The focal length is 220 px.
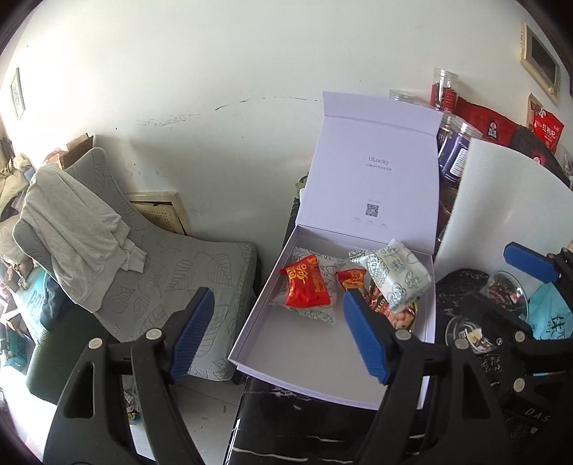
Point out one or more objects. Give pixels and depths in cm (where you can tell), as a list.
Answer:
- white box (322, 354): 24.7 cm
- grey leaf-patterned chair (172, 272): 68.9 cm
- pale garment (72, 229)
- red packet (306, 283): 26.0 cm
- lid (376, 172): 32.5 cm
- dark marbled table (294, 426)

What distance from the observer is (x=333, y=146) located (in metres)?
0.357

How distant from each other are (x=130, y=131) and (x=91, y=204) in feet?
0.906

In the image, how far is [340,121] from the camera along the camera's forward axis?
0.367 metres

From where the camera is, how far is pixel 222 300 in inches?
25.02

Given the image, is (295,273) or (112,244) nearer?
(295,273)

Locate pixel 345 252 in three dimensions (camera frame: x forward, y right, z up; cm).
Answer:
(34.1, 10.5, -3.7)

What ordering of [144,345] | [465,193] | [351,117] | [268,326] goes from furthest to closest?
[351,117] > [268,326] > [465,193] > [144,345]

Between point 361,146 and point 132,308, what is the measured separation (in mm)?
743

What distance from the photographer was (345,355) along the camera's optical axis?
243 millimetres

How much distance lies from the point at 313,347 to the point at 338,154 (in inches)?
11.95

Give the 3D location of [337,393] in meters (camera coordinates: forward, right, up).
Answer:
(0.207, 0.070, -0.201)

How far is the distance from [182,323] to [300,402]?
0.224 meters

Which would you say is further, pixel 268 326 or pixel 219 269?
pixel 219 269

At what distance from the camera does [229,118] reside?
1.657ft

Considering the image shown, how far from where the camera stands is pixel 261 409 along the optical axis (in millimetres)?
202

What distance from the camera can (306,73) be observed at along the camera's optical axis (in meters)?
0.392

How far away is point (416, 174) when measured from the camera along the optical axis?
12.04 inches
